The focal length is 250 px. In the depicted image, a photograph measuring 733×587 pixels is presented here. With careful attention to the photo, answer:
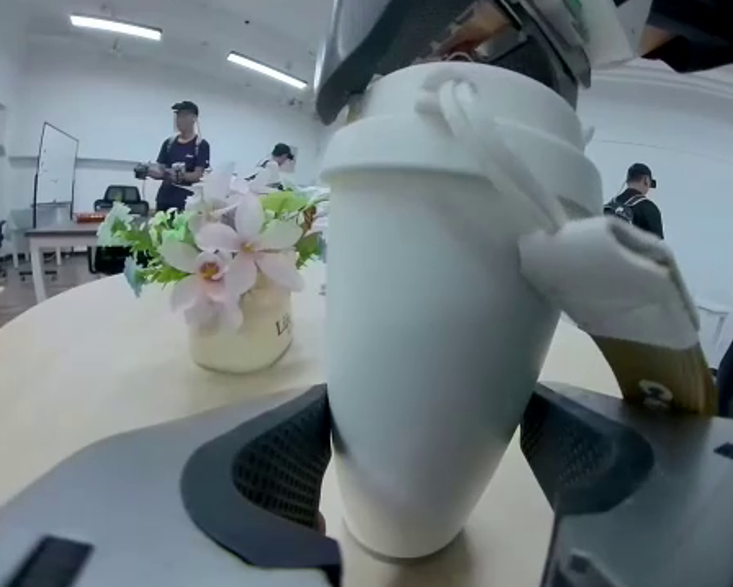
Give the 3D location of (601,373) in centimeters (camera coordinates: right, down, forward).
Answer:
(32.3, 12.7, 24.8)

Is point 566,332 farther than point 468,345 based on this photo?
Yes

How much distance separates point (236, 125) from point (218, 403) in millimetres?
5445

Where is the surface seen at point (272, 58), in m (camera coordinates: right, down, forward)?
(-1.774, -3.727, 3.038)

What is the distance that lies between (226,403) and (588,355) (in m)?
0.487

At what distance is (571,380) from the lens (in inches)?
9.59

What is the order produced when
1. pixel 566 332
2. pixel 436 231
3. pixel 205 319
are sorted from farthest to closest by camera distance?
pixel 566 332
pixel 205 319
pixel 436 231

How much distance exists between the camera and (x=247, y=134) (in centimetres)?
413.6

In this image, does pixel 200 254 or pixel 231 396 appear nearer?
pixel 200 254

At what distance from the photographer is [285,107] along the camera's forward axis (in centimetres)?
434.9

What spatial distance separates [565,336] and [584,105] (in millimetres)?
3245

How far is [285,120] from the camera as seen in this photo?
4455mm

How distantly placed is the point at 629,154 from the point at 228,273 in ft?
11.282

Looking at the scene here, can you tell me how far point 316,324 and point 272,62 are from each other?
497.0 cm

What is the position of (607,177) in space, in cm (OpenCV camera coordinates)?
(254.7, -123.6, 167.9)

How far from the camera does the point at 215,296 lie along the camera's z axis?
0.176 metres

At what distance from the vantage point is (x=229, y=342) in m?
0.231

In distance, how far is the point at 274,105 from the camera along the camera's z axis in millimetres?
4200

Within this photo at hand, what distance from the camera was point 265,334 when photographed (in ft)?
0.832

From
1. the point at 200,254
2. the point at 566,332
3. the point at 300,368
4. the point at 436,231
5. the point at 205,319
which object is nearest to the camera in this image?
the point at 436,231

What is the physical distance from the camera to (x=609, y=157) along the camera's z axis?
1.610m

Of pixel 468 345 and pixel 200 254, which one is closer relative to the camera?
pixel 468 345

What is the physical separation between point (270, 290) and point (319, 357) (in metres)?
0.100
